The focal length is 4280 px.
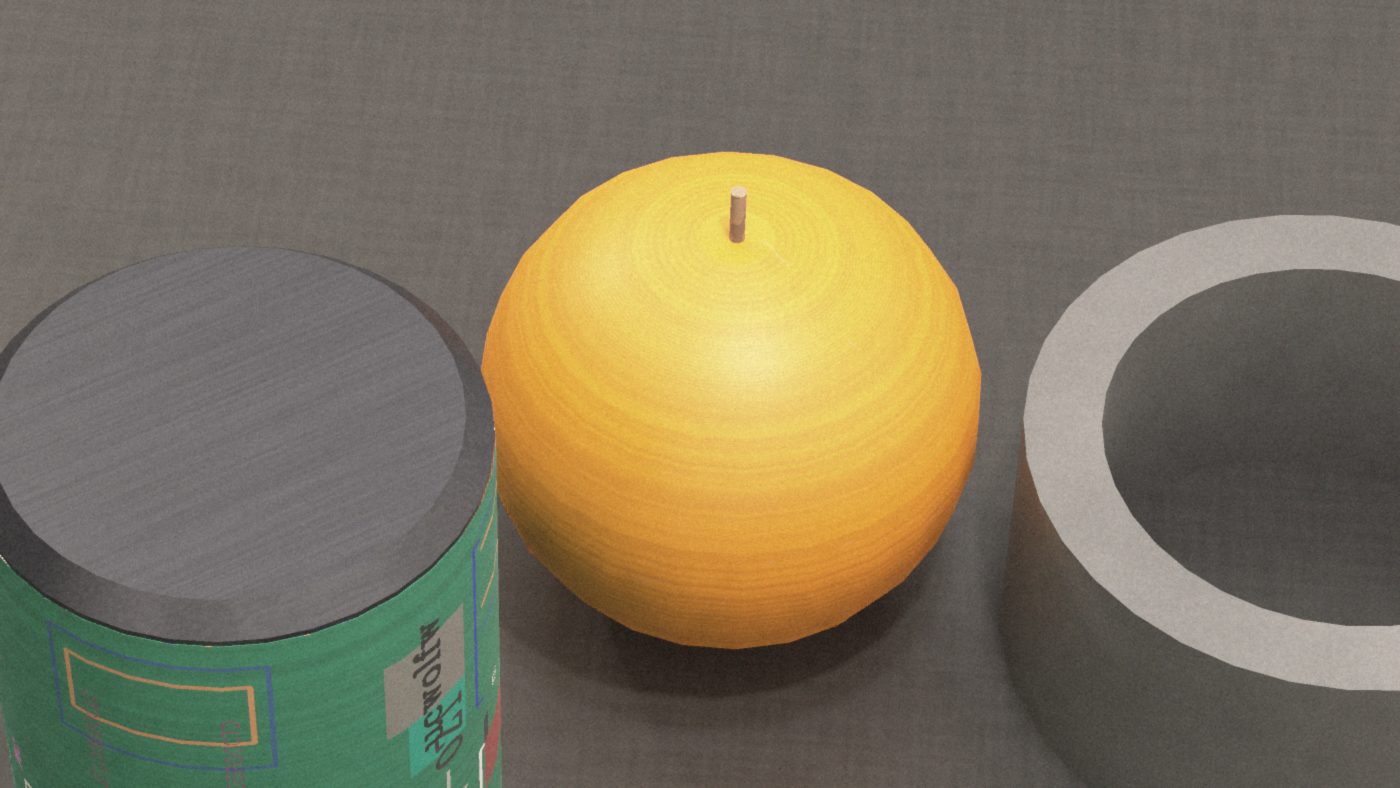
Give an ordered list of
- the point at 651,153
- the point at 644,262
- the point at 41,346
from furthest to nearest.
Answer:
the point at 651,153, the point at 644,262, the point at 41,346

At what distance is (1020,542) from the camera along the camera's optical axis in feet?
2.262

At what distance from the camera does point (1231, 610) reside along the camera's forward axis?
0.658 metres

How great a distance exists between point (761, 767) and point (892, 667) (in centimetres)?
3.0

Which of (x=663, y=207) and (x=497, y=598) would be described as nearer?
(x=497, y=598)

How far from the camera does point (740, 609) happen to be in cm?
67.4

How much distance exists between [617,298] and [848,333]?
36 mm

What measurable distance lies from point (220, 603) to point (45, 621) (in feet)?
0.089

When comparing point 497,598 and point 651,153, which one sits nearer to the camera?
point 497,598

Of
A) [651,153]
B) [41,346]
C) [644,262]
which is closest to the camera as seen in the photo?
[41,346]

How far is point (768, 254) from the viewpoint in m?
0.668

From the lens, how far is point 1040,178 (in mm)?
788

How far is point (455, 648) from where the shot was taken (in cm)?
60.4

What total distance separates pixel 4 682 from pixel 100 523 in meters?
0.044

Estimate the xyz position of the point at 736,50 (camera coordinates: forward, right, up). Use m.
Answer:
(0.809, 0.007, 0.065)

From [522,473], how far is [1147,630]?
0.102 meters

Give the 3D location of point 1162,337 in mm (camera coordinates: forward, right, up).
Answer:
(704, 76, 9)

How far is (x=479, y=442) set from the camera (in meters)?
0.597

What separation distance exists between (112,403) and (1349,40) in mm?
307

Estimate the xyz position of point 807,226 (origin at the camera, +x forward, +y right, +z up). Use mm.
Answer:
(674, 17, 26)

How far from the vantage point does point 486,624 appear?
61.5 cm

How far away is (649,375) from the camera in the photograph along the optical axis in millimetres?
660

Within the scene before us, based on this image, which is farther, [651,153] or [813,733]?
[651,153]
